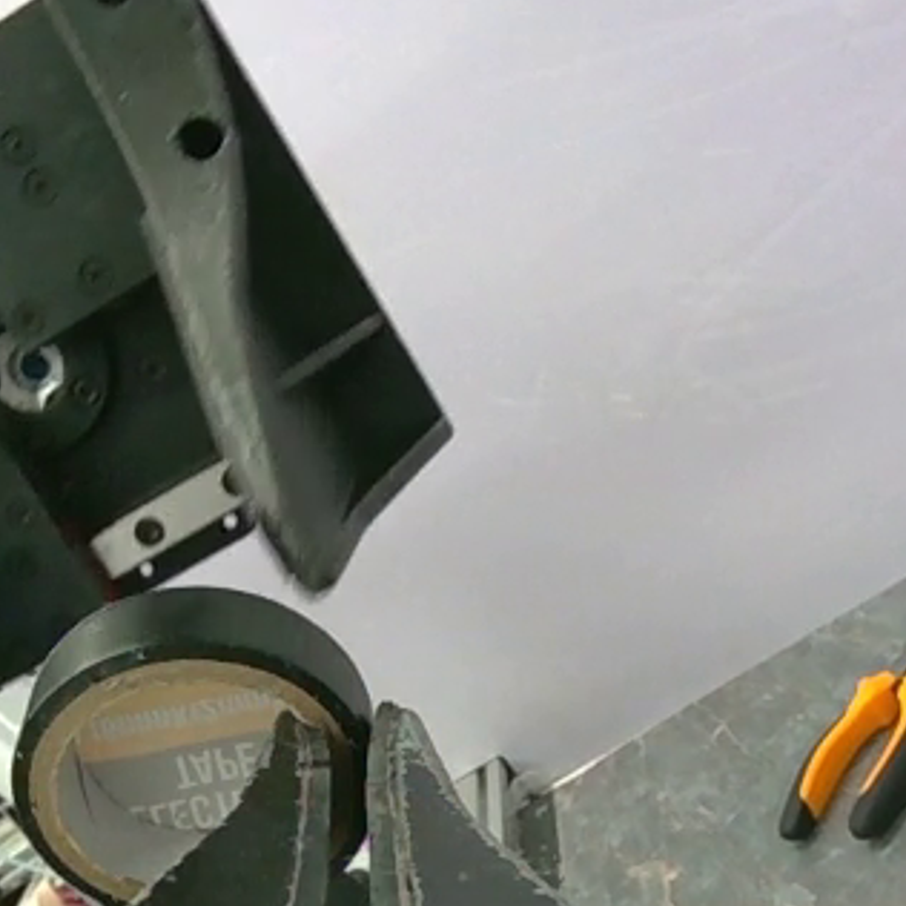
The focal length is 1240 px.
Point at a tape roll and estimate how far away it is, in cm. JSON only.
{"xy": [182, 669], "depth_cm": 13.5}
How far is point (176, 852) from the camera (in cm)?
15.5
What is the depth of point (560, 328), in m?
0.76
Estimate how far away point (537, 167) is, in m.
0.73
